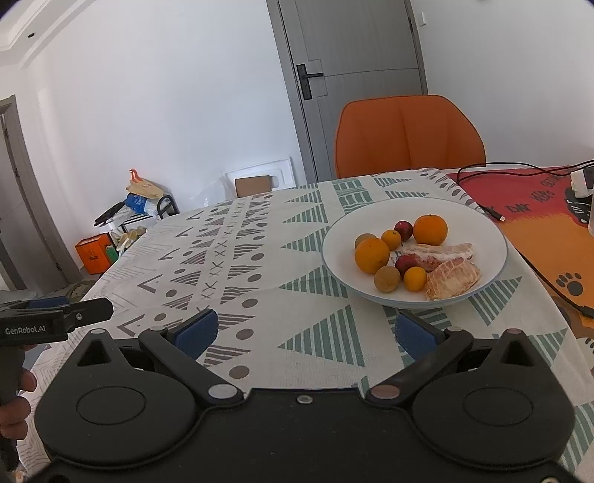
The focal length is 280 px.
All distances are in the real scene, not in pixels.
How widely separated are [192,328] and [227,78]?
181.5 cm

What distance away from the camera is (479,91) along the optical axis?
2.978 feet

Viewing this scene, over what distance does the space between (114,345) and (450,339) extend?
107 millimetres

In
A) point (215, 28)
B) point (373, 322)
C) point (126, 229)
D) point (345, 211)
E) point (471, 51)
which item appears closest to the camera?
point (373, 322)

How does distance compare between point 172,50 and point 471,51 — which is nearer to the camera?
point 471,51

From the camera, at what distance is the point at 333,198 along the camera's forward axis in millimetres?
502

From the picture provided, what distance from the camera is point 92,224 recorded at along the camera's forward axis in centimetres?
200.9

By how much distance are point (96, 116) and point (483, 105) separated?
2.537m

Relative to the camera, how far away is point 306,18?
1264 millimetres

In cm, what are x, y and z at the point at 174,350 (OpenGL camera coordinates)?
(-3.9, -3.1, -7.2)

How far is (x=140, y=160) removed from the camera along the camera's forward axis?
5.724 feet

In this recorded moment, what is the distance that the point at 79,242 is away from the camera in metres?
2.064

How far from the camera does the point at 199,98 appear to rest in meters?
1.540

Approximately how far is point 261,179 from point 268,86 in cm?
61.6

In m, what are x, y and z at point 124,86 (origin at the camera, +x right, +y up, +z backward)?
(-1.318, 1.156, -1.443)

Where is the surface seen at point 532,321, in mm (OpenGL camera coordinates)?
(210, -71, -186)

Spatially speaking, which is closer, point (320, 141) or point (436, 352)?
point (436, 352)

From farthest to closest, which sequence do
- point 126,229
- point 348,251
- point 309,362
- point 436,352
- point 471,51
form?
point 126,229, point 471,51, point 348,251, point 309,362, point 436,352

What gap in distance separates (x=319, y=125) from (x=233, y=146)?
0.575 m

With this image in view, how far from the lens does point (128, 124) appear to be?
159.6cm

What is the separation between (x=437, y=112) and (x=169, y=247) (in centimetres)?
83.1

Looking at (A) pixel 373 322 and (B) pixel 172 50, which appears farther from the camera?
(B) pixel 172 50

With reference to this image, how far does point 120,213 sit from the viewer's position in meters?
1.755
